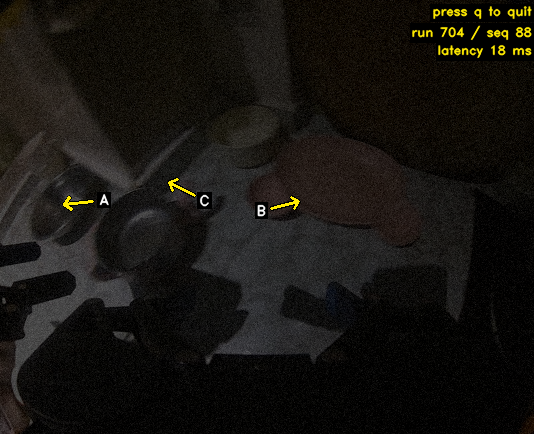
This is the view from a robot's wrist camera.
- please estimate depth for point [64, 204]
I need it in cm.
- I'd say 43.7 centimetres.
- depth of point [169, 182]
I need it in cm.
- I'd say 40.7 centimetres.
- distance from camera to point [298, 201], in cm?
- Depth: 34.5 centimetres.
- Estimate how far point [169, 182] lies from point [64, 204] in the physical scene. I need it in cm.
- roughly 29.9 centimetres
